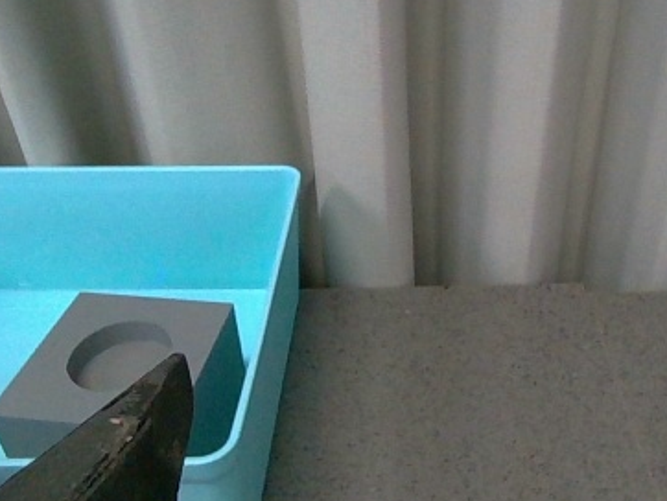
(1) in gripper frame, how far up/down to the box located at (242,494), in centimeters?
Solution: down 20.8 cm
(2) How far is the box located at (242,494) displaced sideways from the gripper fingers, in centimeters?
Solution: left 8.9 cm
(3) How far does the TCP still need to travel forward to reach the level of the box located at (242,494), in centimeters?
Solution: 14.6 cm
